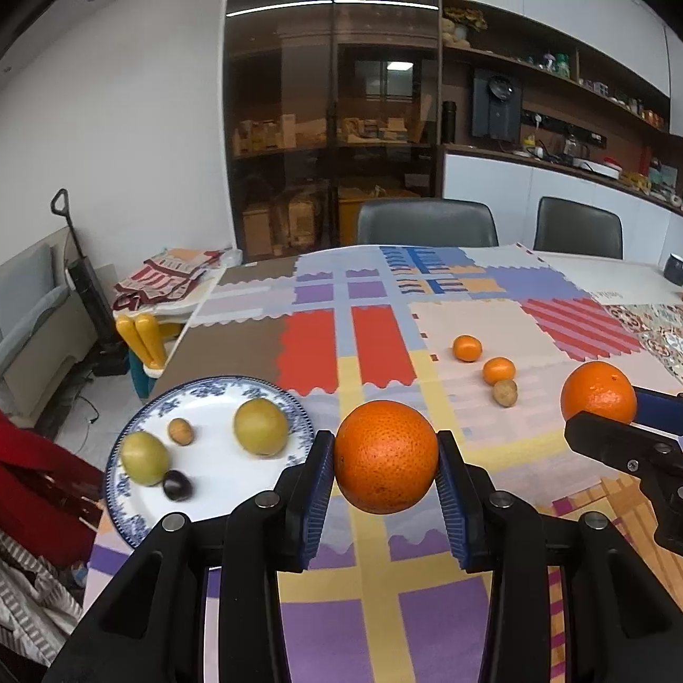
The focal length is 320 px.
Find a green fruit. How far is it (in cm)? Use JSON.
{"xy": [260, 425], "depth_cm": 24.4}
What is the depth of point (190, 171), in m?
1.173
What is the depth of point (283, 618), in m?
0.157
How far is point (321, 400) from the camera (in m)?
0.328
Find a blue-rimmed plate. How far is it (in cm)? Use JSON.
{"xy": [228, 475], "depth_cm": 24.4}
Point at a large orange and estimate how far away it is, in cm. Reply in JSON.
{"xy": [385, 444], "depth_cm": 9.4}
